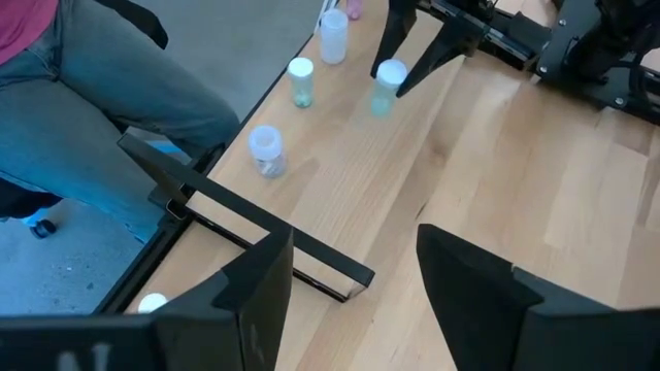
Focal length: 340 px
<question>Is the surface at <514, 314> nearer the camera than the surface at <460, 209> is? Answer yes or no.</question>
<answer>yes</answer>
<question>Tell me the distance from the camera to the surface at <396, 55>. Roughly is fine.</question>
<answer>39 centimeters</answer>
<question>whats closer to the camera the surface at <12, 271> or the surface at <424, 181></question>
<answer>the surface at <424, 181></answer>
<question>Can you tell how far the surface at <568, 153> is from the camera? Roughly is fine.</question>
<answer>45 centimeters</answer>
